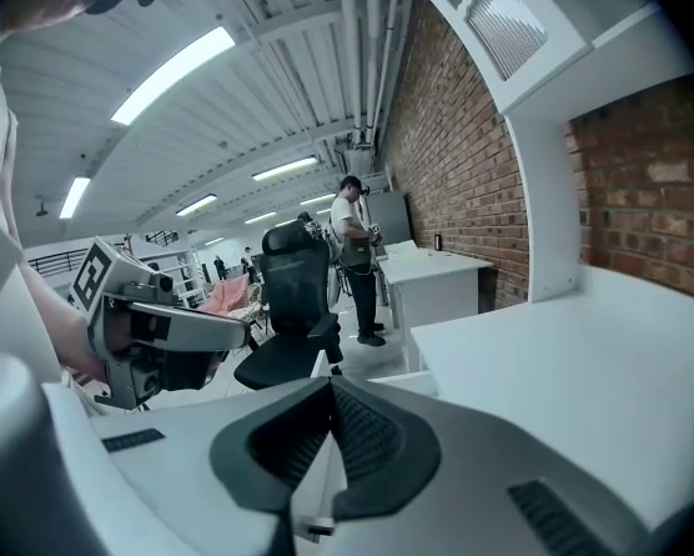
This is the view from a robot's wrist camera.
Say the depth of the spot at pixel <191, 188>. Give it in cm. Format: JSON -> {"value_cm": 289}
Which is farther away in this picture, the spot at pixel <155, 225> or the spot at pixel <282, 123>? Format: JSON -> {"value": "spot at pixel <155, 225>"}
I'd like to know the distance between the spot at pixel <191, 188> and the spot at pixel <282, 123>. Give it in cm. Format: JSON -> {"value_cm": 231}
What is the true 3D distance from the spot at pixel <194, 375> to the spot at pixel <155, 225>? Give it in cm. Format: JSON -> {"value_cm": 609}
